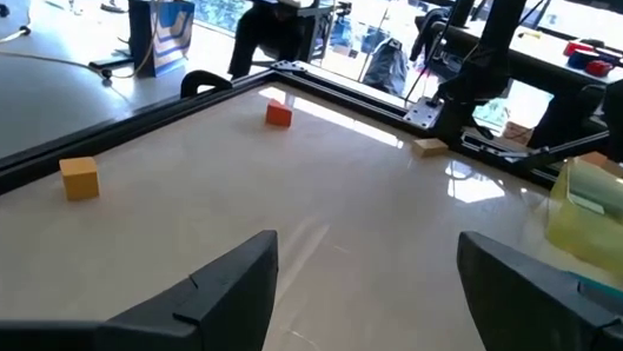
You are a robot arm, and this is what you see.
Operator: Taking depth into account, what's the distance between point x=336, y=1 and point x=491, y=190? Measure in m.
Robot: 2.238 metres
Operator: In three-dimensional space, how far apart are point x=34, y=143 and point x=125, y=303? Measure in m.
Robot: 2.004 metres
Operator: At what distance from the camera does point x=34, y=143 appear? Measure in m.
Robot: 1.900 metres
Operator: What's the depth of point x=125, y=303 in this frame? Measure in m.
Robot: 0.313 metres
